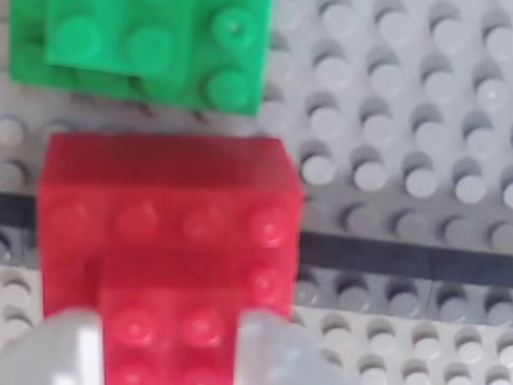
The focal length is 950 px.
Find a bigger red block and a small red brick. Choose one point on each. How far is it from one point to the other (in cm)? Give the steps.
Bigger red block: pixel (168, 200), depth ≈ 12.0 cm
Small red brick: pixel (168, 325), depth ≈ 11.6 cm
Offset across the image ≈ 1.5 cm
Depth offset = 12.0 - 11.6 = 0.4 cm
Total distance = sqrt(offset across the image^2 + depth offset^2) = sqrt(1.5^2 + 0.4^2) = 1.6 cm
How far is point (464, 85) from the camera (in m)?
0.133
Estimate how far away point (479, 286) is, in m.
0.138
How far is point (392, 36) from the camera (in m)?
0.132
